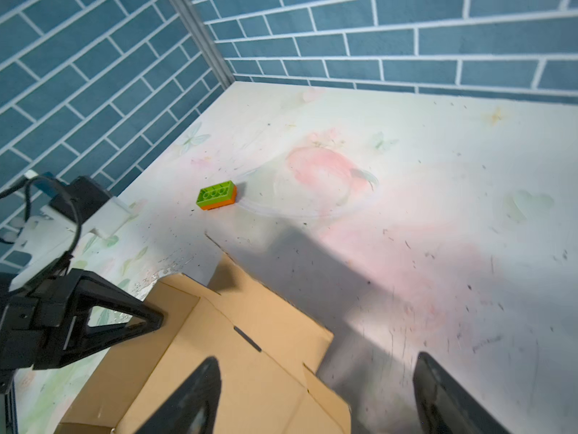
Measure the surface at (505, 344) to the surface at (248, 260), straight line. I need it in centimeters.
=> 29.3 cm.
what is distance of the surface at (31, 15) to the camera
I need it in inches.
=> 20.2 in.
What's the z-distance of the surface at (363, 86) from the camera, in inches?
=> 18.8 in.
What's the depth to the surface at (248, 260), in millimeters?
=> 351 mm.
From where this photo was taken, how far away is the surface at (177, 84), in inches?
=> 27.7 in.
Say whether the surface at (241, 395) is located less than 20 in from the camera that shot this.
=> Yes.
